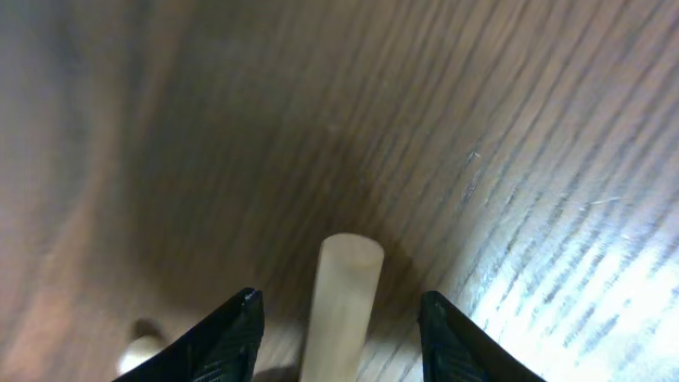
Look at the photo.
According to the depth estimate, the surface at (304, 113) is 96 mm from the camera.
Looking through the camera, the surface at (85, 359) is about 123 mm away.
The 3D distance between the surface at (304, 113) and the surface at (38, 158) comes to 89 mm.
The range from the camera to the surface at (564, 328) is 94 mm.
